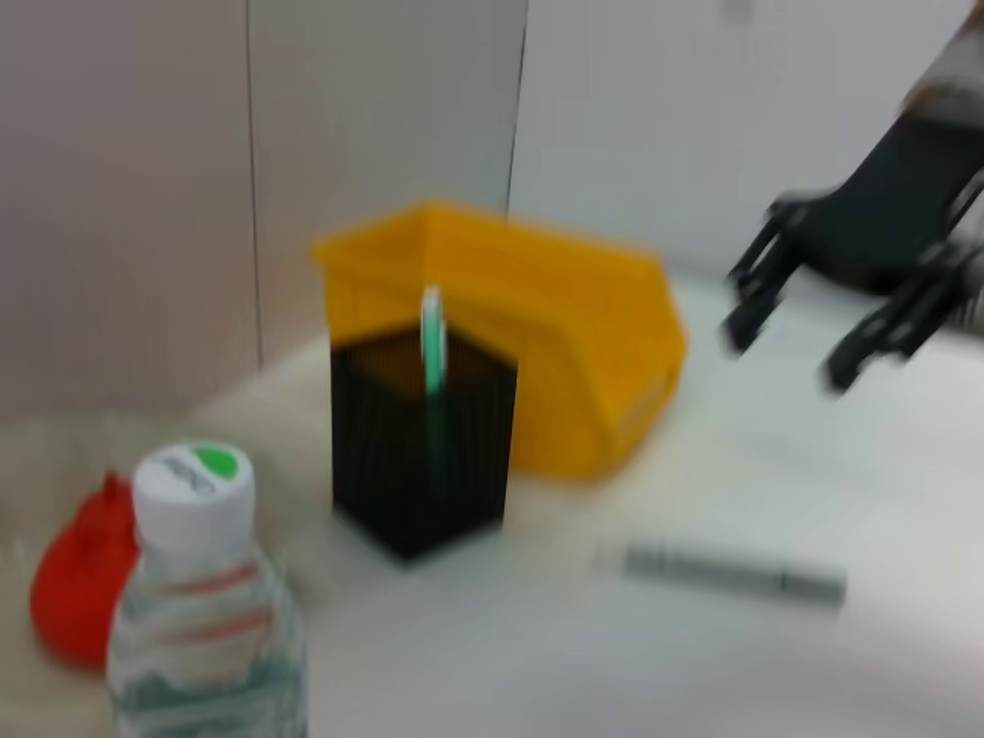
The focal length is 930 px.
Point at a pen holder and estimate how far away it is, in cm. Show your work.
Position in the image: (418, 462)
Endpoints: (332, 443), (509, 443)
Span in the image = 509 - 332 = 177 px
True span ≈ 9.6 cm
Distance from the camera = focal length * true span / span in the image = 930 * 9.6 / 177 = 50.4 cm
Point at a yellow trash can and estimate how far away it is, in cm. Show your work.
Position in the image: (561, 299)
Endpoints: (326, 296), (675, 384)
Span in the image = sqrt((675 - 326)^2 + (384 - 296)^2) = 360 px
True span ≈ 24.1 cm
Distance from the camera = focal length * true span / span in the image = 930 * 24.1 / 360 = 62.3 cm
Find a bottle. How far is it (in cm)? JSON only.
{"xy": [206, 638], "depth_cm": 25.6}
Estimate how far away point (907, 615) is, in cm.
50.4
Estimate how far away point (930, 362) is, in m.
0.815
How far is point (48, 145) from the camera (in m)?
0.469
